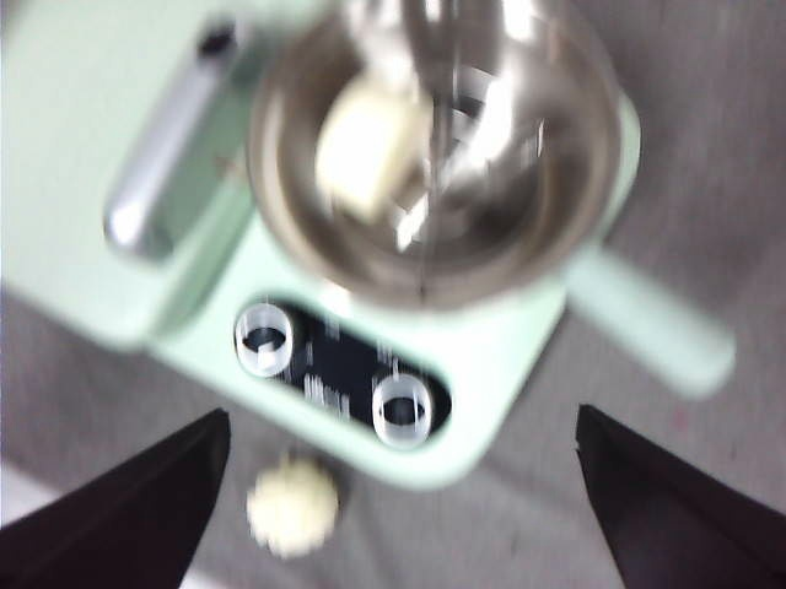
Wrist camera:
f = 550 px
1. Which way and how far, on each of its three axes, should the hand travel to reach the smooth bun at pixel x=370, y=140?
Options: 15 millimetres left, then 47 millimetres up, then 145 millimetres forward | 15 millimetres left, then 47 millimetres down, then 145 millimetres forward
15 millimetres left, then 47 millimetres up, then 145 millimetres forward
